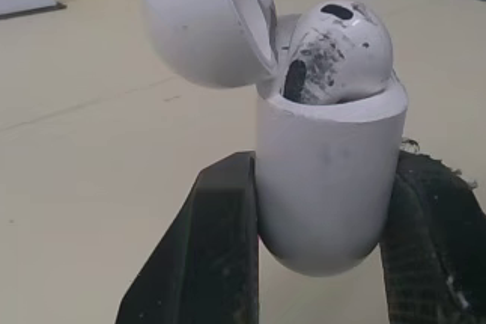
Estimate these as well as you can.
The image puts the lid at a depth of 73 mm.
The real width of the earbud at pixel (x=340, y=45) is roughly 13 mm.
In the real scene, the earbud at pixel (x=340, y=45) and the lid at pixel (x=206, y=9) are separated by 17 mm, point to point.
